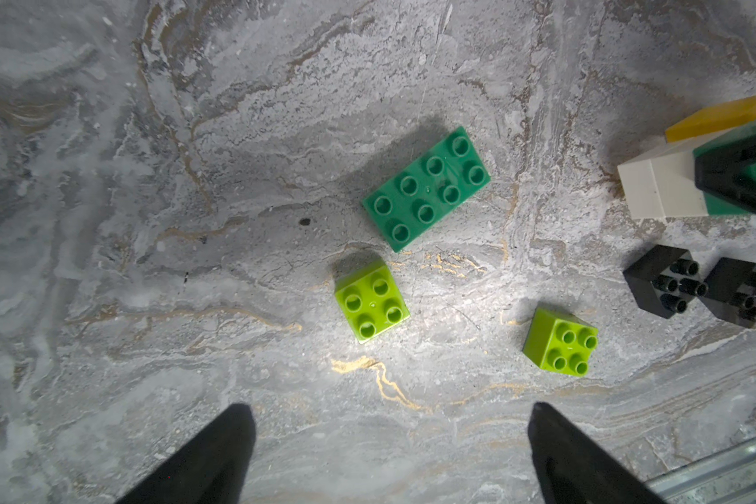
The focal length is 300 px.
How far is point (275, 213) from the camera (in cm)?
15.9
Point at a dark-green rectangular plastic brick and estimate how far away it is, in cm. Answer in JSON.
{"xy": [447, 175], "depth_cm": 15.1}
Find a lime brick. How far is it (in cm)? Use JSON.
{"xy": [559, 345], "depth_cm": 18.0}
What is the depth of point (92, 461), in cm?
16.7
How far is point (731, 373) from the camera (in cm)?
23.1
